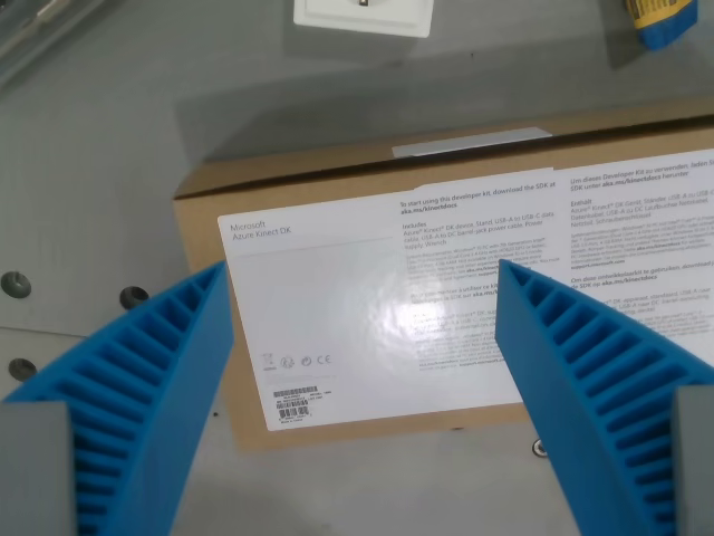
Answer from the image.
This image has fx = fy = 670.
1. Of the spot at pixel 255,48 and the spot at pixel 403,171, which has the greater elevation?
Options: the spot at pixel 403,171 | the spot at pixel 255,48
the spot at pixel 403,171
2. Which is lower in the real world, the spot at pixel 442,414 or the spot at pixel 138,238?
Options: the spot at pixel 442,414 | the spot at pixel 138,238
the spot at pixel 138,238
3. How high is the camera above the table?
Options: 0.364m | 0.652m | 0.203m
0.364m
